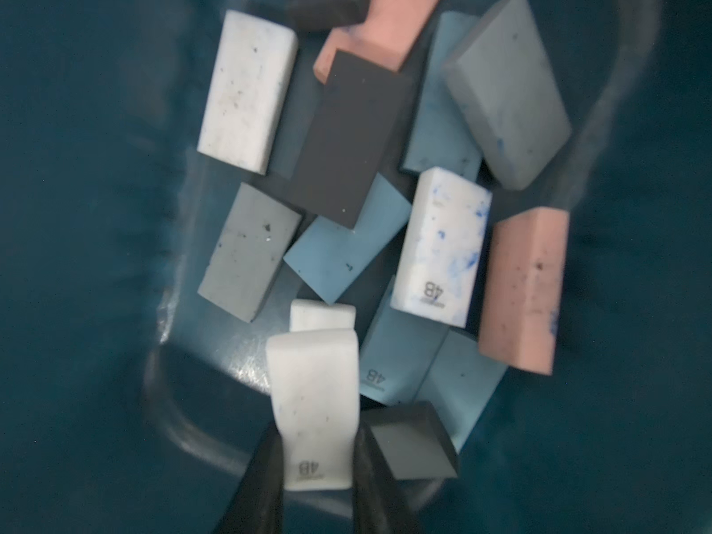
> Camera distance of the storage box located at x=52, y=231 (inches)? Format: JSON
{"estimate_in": 2.7}
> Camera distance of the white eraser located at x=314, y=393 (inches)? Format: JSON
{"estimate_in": 3.2}
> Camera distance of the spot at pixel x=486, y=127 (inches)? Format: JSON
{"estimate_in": 3.8}
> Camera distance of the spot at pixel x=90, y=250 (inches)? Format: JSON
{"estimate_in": 3.2}
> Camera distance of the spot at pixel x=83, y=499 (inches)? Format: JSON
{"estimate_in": 3.5}
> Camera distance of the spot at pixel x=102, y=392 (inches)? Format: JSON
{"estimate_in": 4.0}
